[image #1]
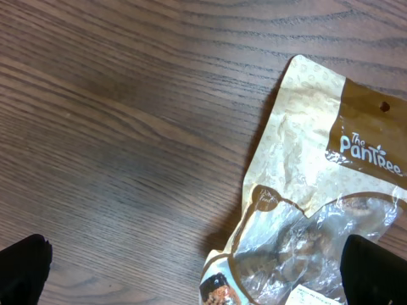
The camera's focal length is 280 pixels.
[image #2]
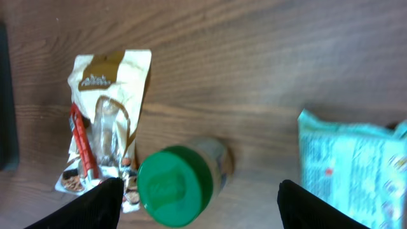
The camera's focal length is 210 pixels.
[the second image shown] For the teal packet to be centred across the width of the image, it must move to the left.
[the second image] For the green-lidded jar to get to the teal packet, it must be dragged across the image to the right.
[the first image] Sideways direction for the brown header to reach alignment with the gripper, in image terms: left.
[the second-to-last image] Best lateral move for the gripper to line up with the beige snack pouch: right.
